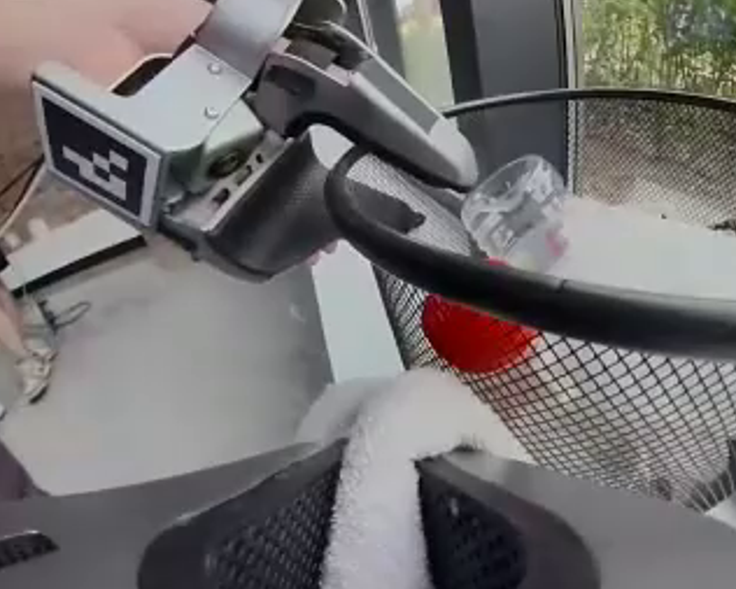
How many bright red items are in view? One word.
One
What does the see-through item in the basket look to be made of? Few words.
Clear plastic, by the look
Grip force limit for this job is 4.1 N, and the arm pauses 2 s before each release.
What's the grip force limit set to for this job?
The grip force limit is 4.1 N.
Looking at this photo, what's the depth of the cloth at column 383, row 473? Report lengths in inches. Number only.
3.5
If I'm looking through this camera, how far away is the spot at pixel column 262, row 199? Report lengths in inches. Number only.
5.5
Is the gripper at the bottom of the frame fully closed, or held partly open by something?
Partly open, gripping something
i need the depth for the spot at pixel column 201, row 243
Report lengths in inches. Number only.
5.3
Depth to the spot at pixel column 313, row 12, please. Report lengths in inches. Number only.
4.8
